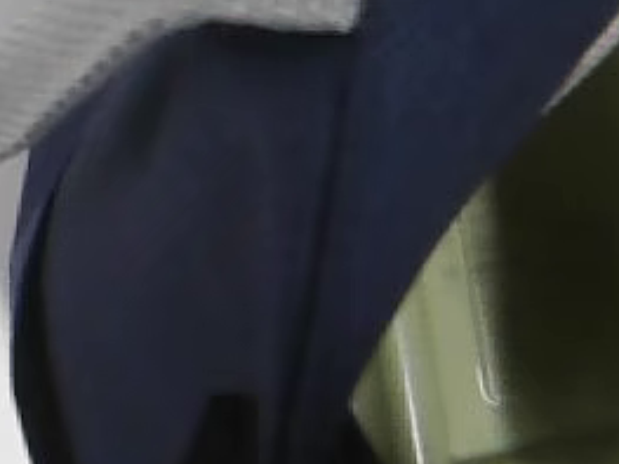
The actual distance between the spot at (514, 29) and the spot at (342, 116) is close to 1.8 centimeters.
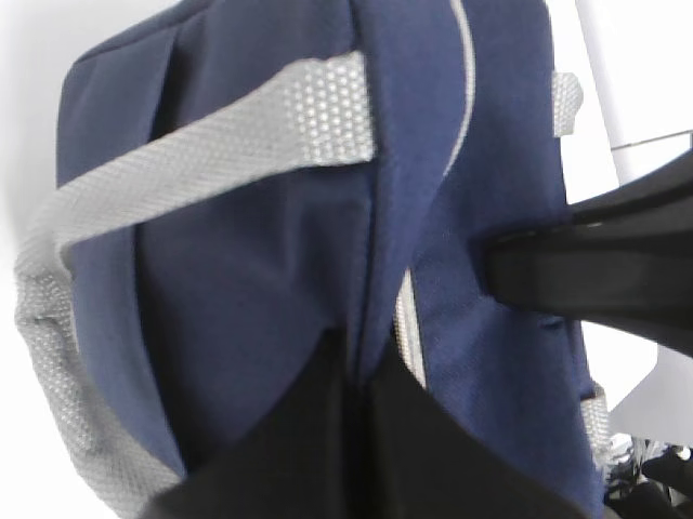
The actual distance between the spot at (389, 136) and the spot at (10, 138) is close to 27.7 centimeters.
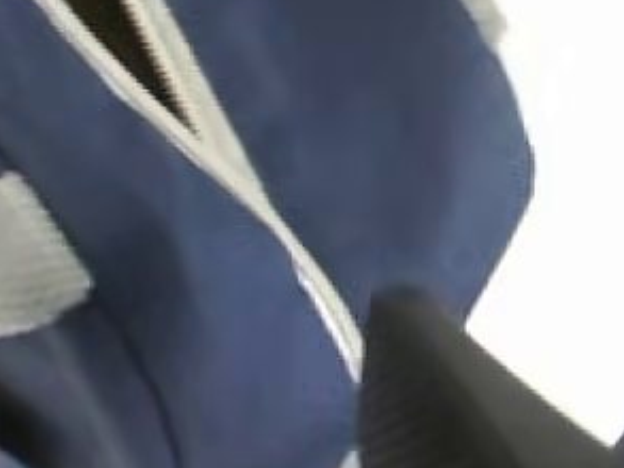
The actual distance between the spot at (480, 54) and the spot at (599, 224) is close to 32.3 centimeters.
